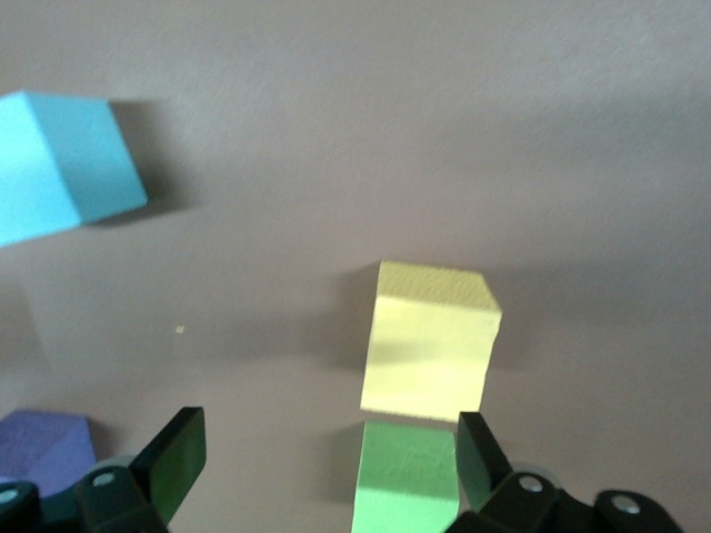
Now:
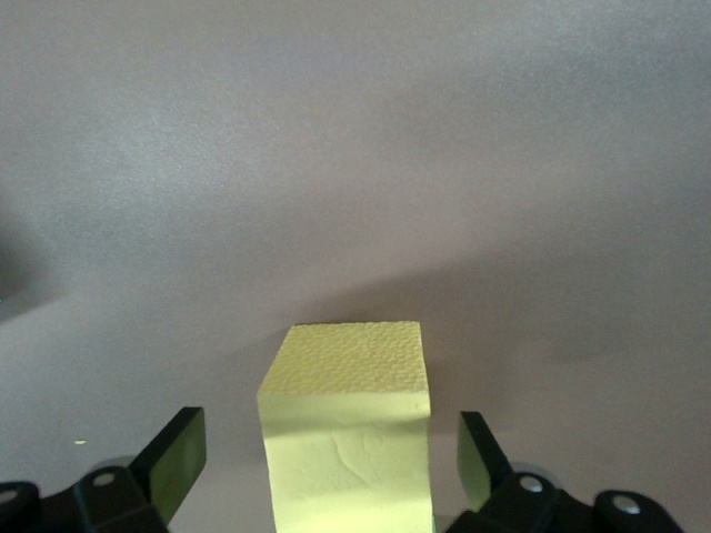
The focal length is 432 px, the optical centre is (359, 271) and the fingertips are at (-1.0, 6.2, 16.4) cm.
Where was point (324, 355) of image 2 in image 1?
[417, 281]
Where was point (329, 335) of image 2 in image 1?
[415, 270]
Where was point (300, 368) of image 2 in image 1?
[403, 285]
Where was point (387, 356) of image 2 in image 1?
[464, 290]
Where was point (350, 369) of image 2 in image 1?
[440, 292]
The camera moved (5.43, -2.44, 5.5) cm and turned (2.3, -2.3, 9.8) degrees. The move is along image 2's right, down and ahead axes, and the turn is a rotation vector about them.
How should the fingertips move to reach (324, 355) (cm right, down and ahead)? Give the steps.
In image 1: (417, 281)
Lens distortion: small
Without the rotation = (417, 281) rotated by (-2.3, 2.3, -9.8) degrees = (437, 287)
Disparity in x = 437 - 324 = 113 px
Pixels from centre = 437 - 359 = 78 px
Depth = (focal length * move right - pixels from centre * move ahead) / disparity = (432 * 5.43 - 78 * 5.5) / 113 = (2345.76 - 429) / 113 = 1916.76 / 113 = 17.0 cm
Right of the camera = (x - centre x) * depth / focal length = (324 - 359) * 17.0 / 432 = -1.4 cm
Down from the camera = (y - centre y) * depth / focal length = (355 - 271) * 17.0 / 432 = 3.3 cm
Offset = (right, down, depth) - fingertips = (-1.4, 3.3, 17.0) - (-1.0, 6.2, 16.4) = (-0.4, -2.9, 0.6) cm
Between the fingers? no
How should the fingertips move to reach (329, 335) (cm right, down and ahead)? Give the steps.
In image 1: (415, 270)
Lens distortion: small
Without the rotation = (415, 270) rotated by (-2.3, 2.3, -9.8) degrees = (433, 276)
Disparity in x = 433 - 329 = 104 px
Pixels from centre = 433 - 359 = 74 px
Depth = (focal length * move right - pixels from centre * move ahead) / disparity = (432 * 5.43 - 74 * 5.5) / 104 = (2345.76 - 407) / 104 = 1938.76 / 104 = 18.6 cm
Right of the camera = (x - centre x) * depth / focal length = (329 - 359) * 18.6 / 432 = -1.3 cm
Down from the camera = (y - centre y) * depth / focal length = (335 - 271) * 18.6 / 432 = 2.8 cm
Offset = (right, down, depth) - fingertips = (-1.3, 2.8, 18.6) - (-1.0, 6.2, 16.4) = (-0.3, -3.4, 2.2) cm
Between the fingers? no
